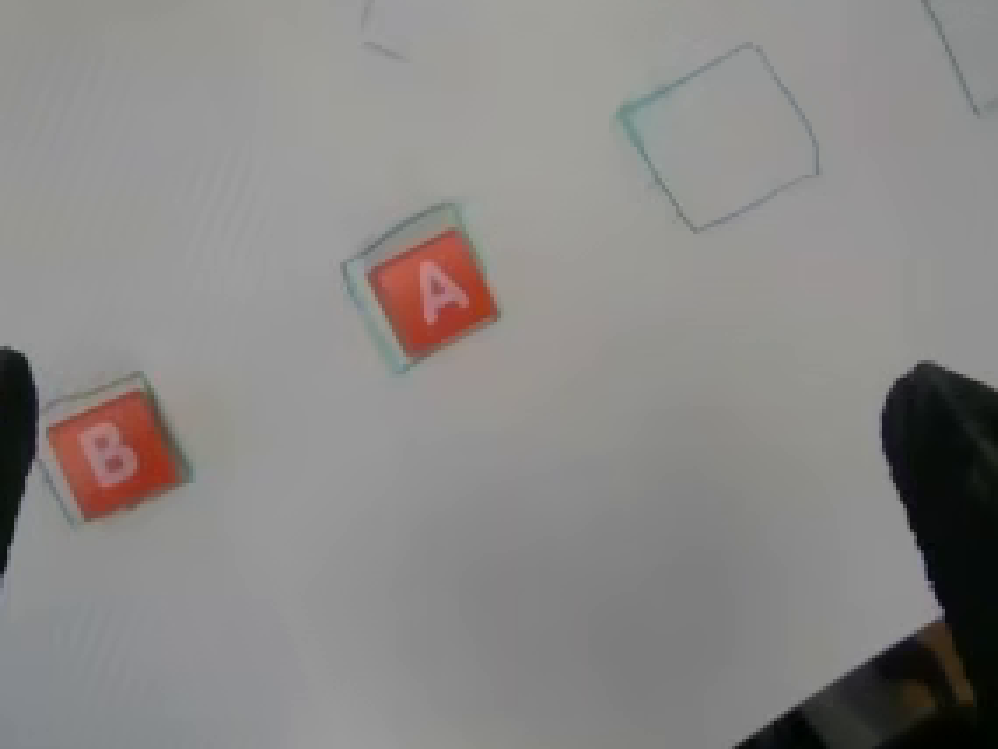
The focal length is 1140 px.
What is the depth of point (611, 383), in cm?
37.4
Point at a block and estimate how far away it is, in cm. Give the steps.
Position in the image: (110, 456)
Endpoints: (50, 475), (162, 424)
Apparent span = sqrt((162 - 50)^2 + (475 - 424)^2) = 123 px
Real span ≈ 3.5 cm
Distance from the camera = focal length * real span / apparent span = 1140 * 3.5 / 123 = 32.4 cm
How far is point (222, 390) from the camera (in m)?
0.351
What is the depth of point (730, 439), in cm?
38.2
